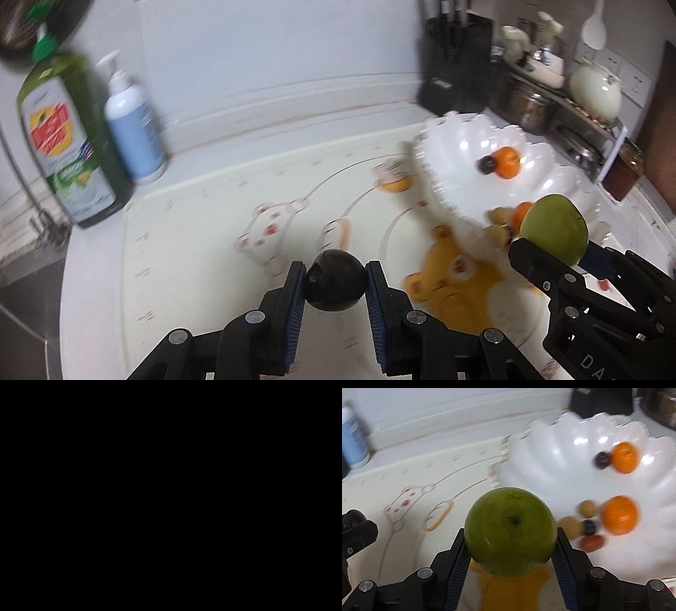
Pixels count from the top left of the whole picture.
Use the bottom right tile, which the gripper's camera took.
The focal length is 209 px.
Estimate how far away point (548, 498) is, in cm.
26.9
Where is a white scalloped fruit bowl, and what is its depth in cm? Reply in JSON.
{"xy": [541, 448], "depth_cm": 30.5}
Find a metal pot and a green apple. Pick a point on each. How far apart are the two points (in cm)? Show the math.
Metal pot: pixel (673, 407), depth ≈ 39.2 cm
Green apple: pixel (511, 531), depth ≈ 8.9 cm
Offset in the image plane ≈ 46.5 cm
Depth offset = 39.2 - 8.9 = 30.3 cm
Straight-line distance = √(offset in the image plane² + depth offset²) = √(46.5² + 30.3²) = 55.5 cm
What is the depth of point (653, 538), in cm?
20.2
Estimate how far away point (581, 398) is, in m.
0.443
